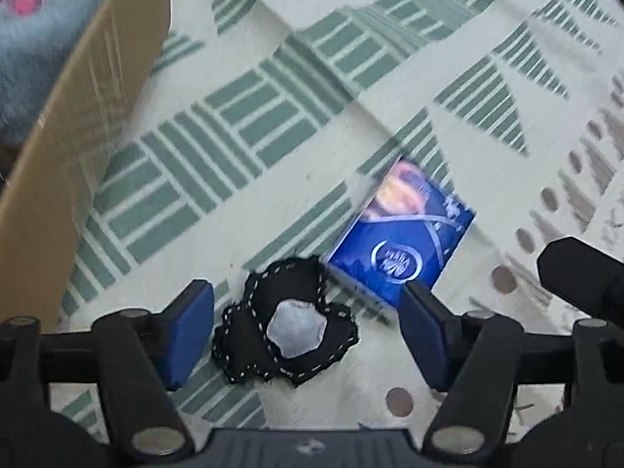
In this wrist-camera shot, is the cardboard box seen at (67, 151) to the right or the left of the small black soft toy seen at (287, 340)? left
As seen in the frame, should the cardboard box seen at (67, 151) be carried up or down to reach the small black soft toy seen at (287, 340)? down
Relative position in the image: is the cardboard box seen at (67, 151) right or left of the blue tissue pack seen at (400, 237)? left
Hey, in this wrist-cam shot, is the blue tissue pack seen at (400, 237) down or up from the small black soft toy seen at (287, 340)? up
